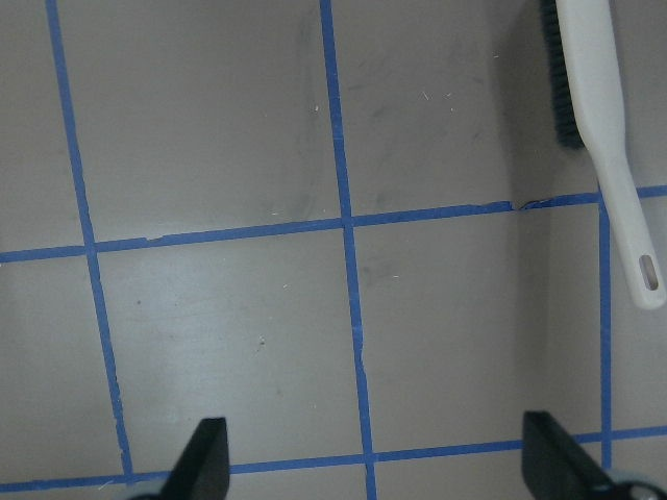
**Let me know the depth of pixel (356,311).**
It's about 46.5 cm away.

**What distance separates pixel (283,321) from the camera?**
Looks like 46.7 cm.

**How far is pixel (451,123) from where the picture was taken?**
The depth is 43.7 cm.

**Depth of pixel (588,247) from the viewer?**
Looks like 45.4 cm.

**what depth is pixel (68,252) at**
The depth is 45.9 cm.

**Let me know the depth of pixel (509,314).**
Close to 46.4 cm.

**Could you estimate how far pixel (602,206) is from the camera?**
It's 44.7 cm away.

